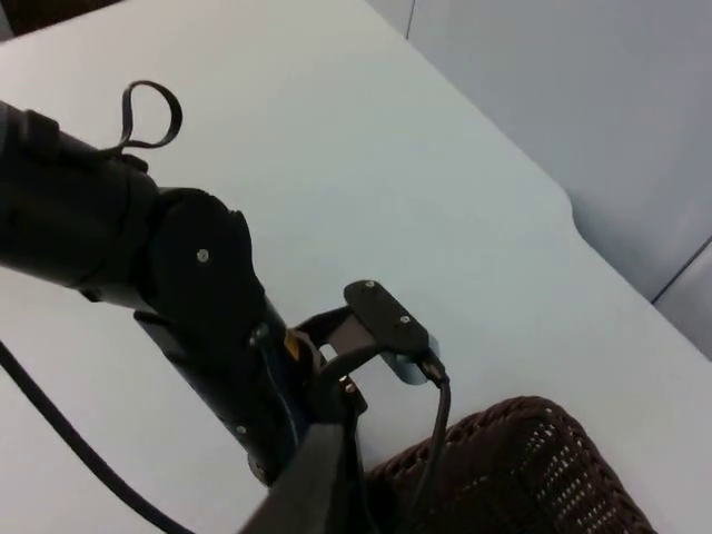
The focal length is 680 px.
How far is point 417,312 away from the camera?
0.61 m

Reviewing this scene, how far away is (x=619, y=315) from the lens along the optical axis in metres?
0.64

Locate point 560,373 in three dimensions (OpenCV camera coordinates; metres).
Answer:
(0.180, 0.076, 0.596)

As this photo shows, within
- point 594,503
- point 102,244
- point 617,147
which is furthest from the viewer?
point 617,147

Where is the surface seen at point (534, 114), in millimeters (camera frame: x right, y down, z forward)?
(181, -174, 689)

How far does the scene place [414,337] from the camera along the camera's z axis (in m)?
0.38

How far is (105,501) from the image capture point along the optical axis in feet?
1.64

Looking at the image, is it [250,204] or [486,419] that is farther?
[250,204]

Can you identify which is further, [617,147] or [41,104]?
[41,104]

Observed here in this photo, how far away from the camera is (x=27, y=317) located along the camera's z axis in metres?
0.57

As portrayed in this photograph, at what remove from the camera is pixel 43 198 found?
24.1 cm

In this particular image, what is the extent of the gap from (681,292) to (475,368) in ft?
0.72

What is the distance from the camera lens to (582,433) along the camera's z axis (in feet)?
1.61

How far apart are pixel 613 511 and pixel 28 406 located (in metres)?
0.44

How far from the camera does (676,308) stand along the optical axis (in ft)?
2.15

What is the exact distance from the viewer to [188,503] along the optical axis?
506 mm

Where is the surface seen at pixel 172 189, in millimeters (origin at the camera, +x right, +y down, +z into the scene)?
(-76, -41, 286)

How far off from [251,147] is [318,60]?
0.501 ft

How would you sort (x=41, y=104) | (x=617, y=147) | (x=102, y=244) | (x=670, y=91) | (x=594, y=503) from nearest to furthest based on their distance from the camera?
1. (x=102, y=244)
2. (x=594, y=503)
3. (x=670, y=91)
4. (x=617, y=147)
5. (x=41, y=104)

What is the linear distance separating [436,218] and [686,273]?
9.20 inches

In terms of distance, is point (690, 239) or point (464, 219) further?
point (464, 219)

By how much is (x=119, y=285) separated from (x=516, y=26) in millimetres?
513

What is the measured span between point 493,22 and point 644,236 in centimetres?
25.5
